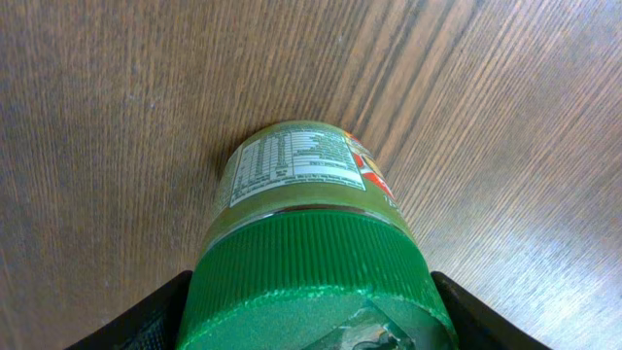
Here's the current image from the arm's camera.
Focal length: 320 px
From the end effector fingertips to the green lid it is 36 mm.
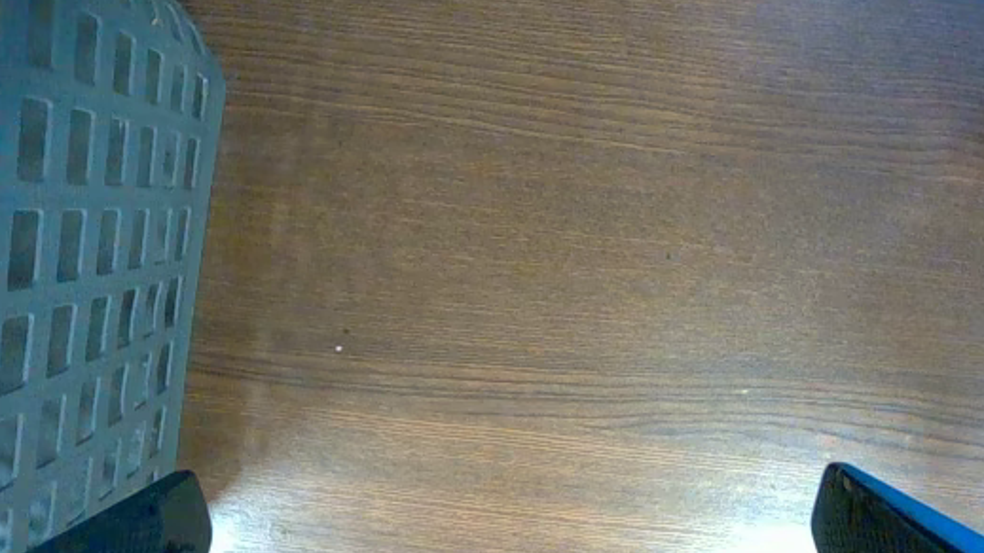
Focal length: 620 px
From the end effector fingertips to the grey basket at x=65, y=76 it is 224 mm.
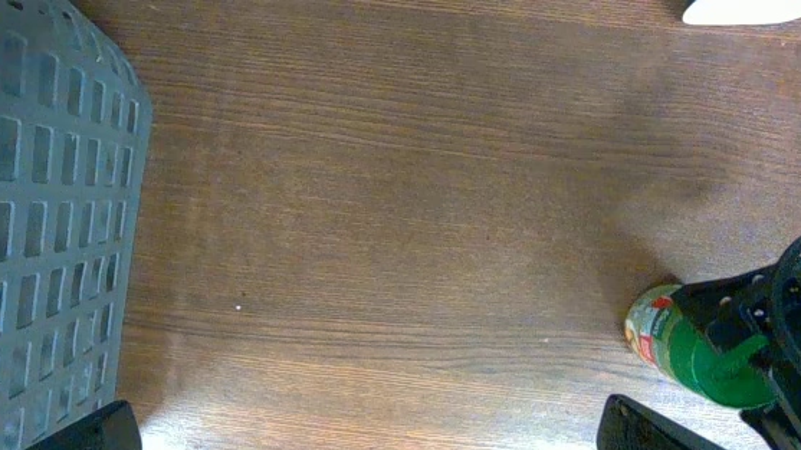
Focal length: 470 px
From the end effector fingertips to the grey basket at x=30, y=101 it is 225 mm.
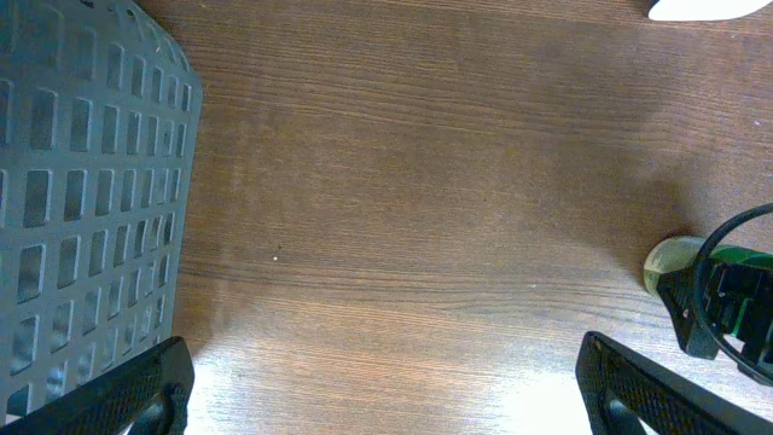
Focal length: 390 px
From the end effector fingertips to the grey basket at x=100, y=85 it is 224 mm.
